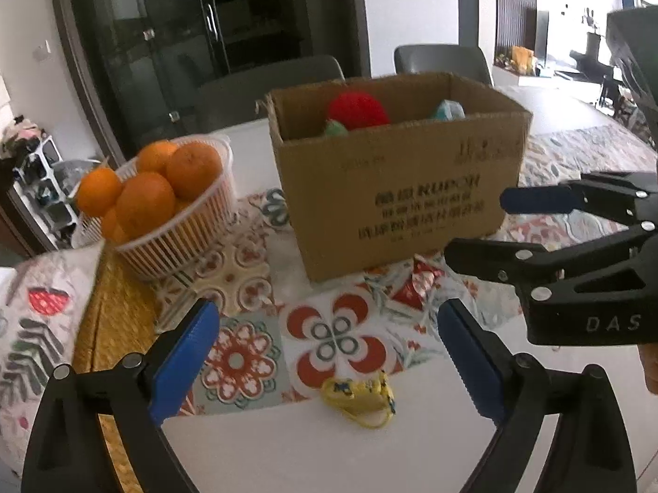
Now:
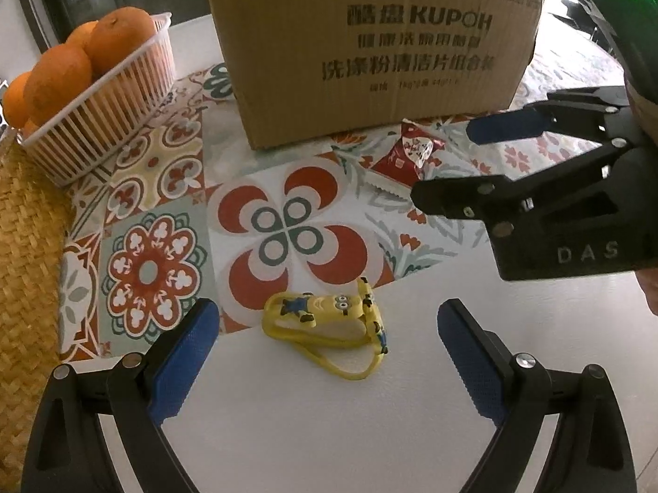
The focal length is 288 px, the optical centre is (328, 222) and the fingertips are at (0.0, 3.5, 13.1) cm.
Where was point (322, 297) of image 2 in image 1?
[358, 381]
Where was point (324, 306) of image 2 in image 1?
[358, 387]
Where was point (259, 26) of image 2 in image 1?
[317, 211]
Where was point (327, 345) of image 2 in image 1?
[359, 409]
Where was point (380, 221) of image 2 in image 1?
[395, 333]
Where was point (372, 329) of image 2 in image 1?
[386, 400]
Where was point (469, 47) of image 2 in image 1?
[463, 200]
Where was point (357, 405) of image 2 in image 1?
[376, 444]
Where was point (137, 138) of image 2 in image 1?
[211, 252]
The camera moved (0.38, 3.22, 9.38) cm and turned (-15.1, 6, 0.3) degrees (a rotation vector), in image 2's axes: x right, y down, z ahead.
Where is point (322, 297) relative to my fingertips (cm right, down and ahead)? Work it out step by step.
Same point in image 1: (358, 381)
Lens distortion: too large to triangulate
Estimated depth ≈ 12.0 cm
Right of the camera = (x − centre x) × depth ÷ focal length = (322 − 328) × 12.0 ÷ 288 = -0.2 cm
Down from the camera = (y − centre y) × depth ÷ focal length = (297 − 222) × 12.0 ÷ 288 = 3.1 cm
From the fingertips = (right, down, depth) − fingertips = (-0.2, 3.1, 12.0) − (0.0, 3.5, 13.1) = (-0.2, -0.4, -1.1) cm
Between the fingers? yes
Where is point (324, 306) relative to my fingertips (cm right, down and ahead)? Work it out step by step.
Same point in image 1: (358, 387)
Lens distortion: too large to triangulate
Estimated depth ≈ 11.4 cm
Right of the camera = (x − centre x) × depth ÷ focal length = (324 − 328) × 11.4 ÷ 288 = -0.2 cm
Down from the camera = (y − centre y) × depth ÷ focal length = (306 − 222) × 11.4 ÷ 288 = 3.3 cm
From the fingertips = (right, down, depth) − fingertips = (-0.2, 3.3, 11.4) − (0.0, 3.5, 13.1) = (-0.2, -0.2, -1.7) cm
Between the fingers? yes
